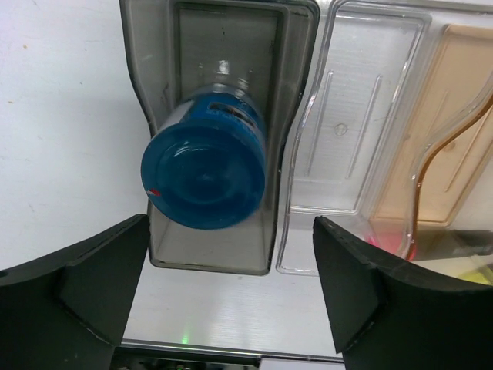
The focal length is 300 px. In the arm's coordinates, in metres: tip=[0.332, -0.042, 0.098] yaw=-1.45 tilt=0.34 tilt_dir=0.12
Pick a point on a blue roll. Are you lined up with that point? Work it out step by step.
Blue roll: at (204, 173)
Going straight down, the gripper lands at: (230, 203)
Error right in the picture: about -0.013 m
Error up in the picture: about 0.019 m
Picture right, in the arm's axes = (cos(yaw), sin(yaw)) = (cos(-1.45), sin(-1.45)) = (0.121, -0.993)
Picture up, in the arm's axes = (-sin(yaw), cos(yaw)) = (0.993, 0.121)
Move = error right * picture right + error up * picture up = -0.013 * (0.121, -0.993) + 0.019 * (0.993, 0.121) = (0.017, 0.015) m
Target = tip + move = (0.332, -0.042) + (0.017, 0.015) = (0.349, -0.027) m
Distance to move = sqrt(0.017^2 + 0.015^2) = 0.023 m
Lined up (within 0.02 m)? 0.023 >= 0.02, so no
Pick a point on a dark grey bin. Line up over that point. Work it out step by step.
Dark grey bin: at (223, 54)
Going straight down, the gripper lands at: (230, 203)
Error right in the picture: about -0.005 m
Error up in the picture: about 0.066 m
Picture right, in the arm's axes = (cos(yaw), sin(yaw)) = (cos(-1.45), sin(-1.45)) = (0.121, -0.993)
Picture up, in the arm's axes = (-sin(yaw), cos(yaw)) = (0.993, 0.121)
Move = error right * picture right + error up * picture up = -0.005 * (0.121, -0.993) + 0.066 * (0.993, 0.121) = (0.065, 0.013) m
Target = tip + move = (0.332, -0.042) + (0.065, 0.013) = (0.397, -0.029) m
Distance to move = sqrt(0.065^2 + 0.013^2) = 0.066 m
Lined up before moving (within 0.02 m)? 0.066 >= 0.02, so no
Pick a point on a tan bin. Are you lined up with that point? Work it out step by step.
Tan bin: at (439, 139)
Going straight down, the gripper lands at: (230, 203)
Error right in the picture: about 0.148 m
Error up in the picture: about 0.010 m
Picture right, in the arm's axes = (cos(yaw), sin(yaw)) = (cos(-1.45), sin(-1.45)) = (0.121, -0.993)
Picture up, in the arm's axes = (-sin(yaw), cos(yaw)) = (0.993, 0.121)
Move = error right * picture right + error up * picture up = 0.148 * (0.121, -0.993) + 0.010 * (0.993, 0.121) = (0.028, -0.146) m
Target = tip + move = (0.332, -0.042) + (0.028, -0.146) = (0.360, -0.188) m
Distance to move = sqrt(0.028^2 + (-0.146)^2) = 0.149 m
Lined up (within 0.02 m)? 0.149 >= 0.02, so no
